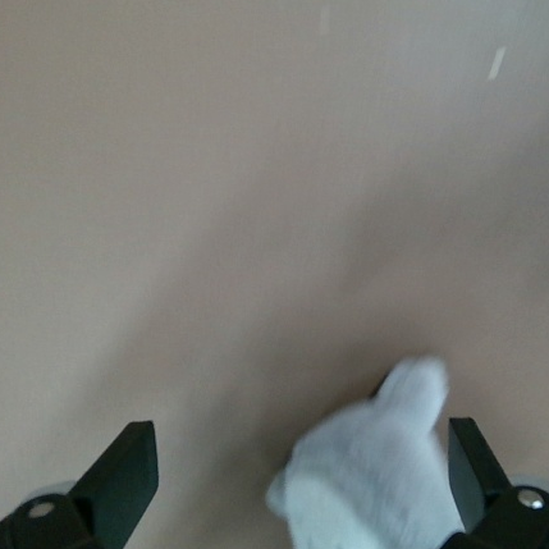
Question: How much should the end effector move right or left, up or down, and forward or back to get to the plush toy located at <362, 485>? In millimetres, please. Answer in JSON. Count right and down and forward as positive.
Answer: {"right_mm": 22, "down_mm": 42, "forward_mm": 33}

